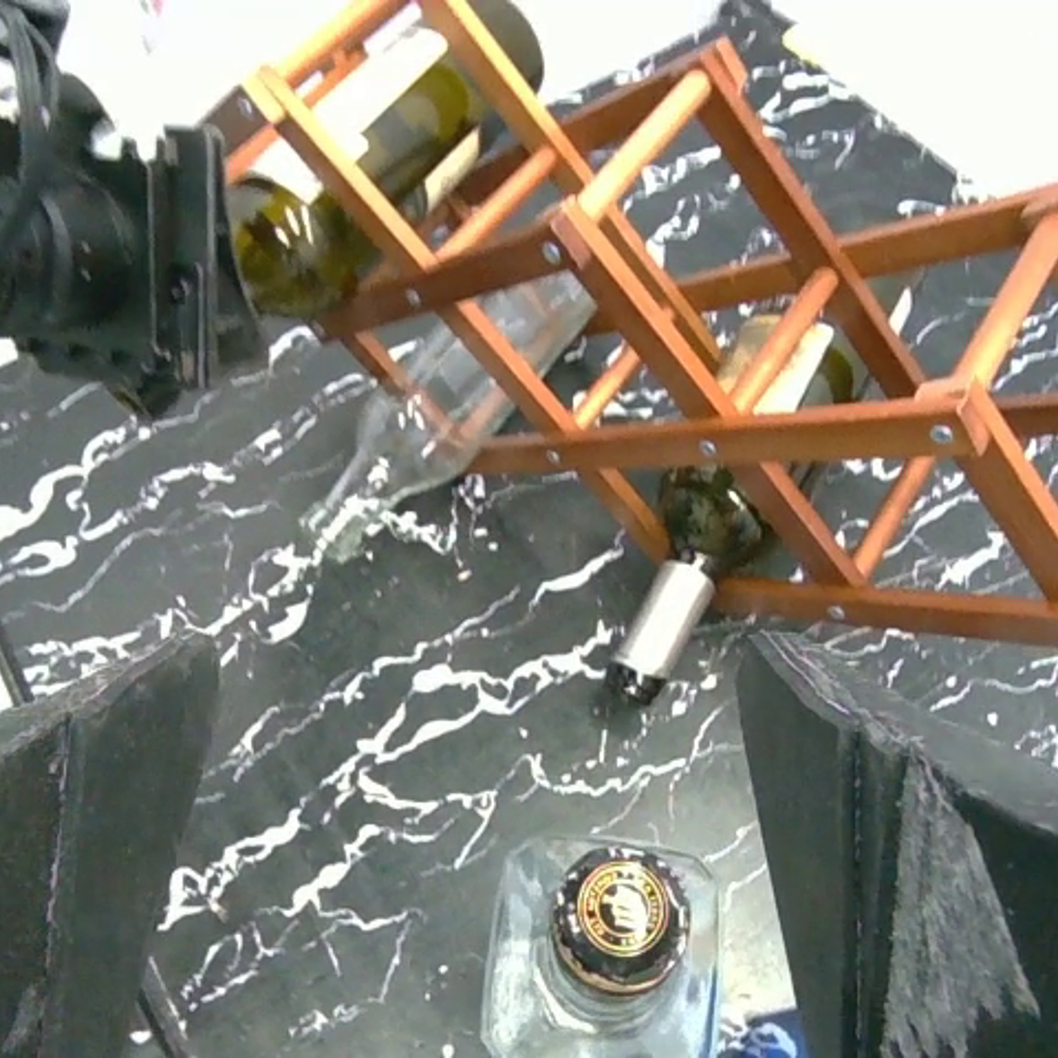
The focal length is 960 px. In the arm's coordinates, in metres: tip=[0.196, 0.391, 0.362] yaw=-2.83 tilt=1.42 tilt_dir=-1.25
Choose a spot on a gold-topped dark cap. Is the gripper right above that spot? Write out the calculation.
Gold-topped dark cap: at (622, 913)
Spot straight below the gripper: (548, 960)
Offset right in the picture ≈ 0.024 m
Offset up in the picture ≈ -0.027 m, ignoring height (the point only appears above the landing spot because of the viewpoint)
Picture right, in the arm's axes = (cos(yaw), sin(yaw)) = (cos(-2.83), sin(-2.83)) = (-0.952, -0.307)
Picture up, in the arm's axes = (-sin(yaw), cos(yaw)) = (0.307, -0.952)
Move = offset right · picture right + offset up · picture up = 0.024 · (-0.952, -0.307) + (-0.027) · (0.307, -0.952) = (-0.031, 0.018) m
Goal = tip + move = (0.196, 0.391) + (-0.031, 0.018) = (0.165, 0.409) m
Distance to move = √((-0.031)² + 0.018²) = 0.036 m
Lined up (within 0.02 m)? 0.036 ≥ 0.02, so no
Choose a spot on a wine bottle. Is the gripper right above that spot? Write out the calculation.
Wine bottle: at (428, 142)
Spot straight below the gripper: (548, 960)
Offset right in the picture ≈ -0.044 m
Offset up in the picture ≈ 0.349 m
Picture right, in the arm's axes = (cos(yaw), sin(yaw)) = (cos(-2.83), sin(-2.83)) = (-0.952, -0.307)
Picture up, in the arm's axes = (-sin(yaw), cos(yaw)) = (0.307, -0.952)
Move = offset right · picture right + offset up · picture up = -0.044 · (-0.952, -0.307) + 0.349 · (0.307, -0.952) = (0.149, -0.319) m
Goal = tip + move = (0.196, 0.391) + (0.149, -0.319) = (0.345, 0.072) m
Distance to move = √(0.149² + (-0.319)²) = 0.352 m
Lined up (within 0.02 m)? 0.352 ≥ 0.02, so no
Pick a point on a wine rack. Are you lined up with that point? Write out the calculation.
Wine rack: at (940, 417)
Spot straight below the gripper: (548, 960)
Offset right in the picture ≈ 0.139 m
Offset up in the picture ≈ 0.132 m
Picture right, in the arm's axes = (cos(yaw), sin(yaw)) = (cos(-2.83), sin(-2.83)) = (-0.952, -0.307)
Picture up, in the arm's axes = (-sin(yaw), cos(yaw)) = (0.307, -0.952)
Move = offset right · picture right + offset up · picture up = 0.139 · (-0.952, -0.307) + 0.132 · (0.307, -0.952) = (-0.092, -0.168) m
Goal = tip + move = (0.196, 0.391) + (-0.092, -0.168) = (0.104, 0.223) m
Distance to move = √((-0.092)² + (-0.168)²) = 0.192 m
Lined up (within 0.02 m)? 0.192 ≥ 0.02, so no
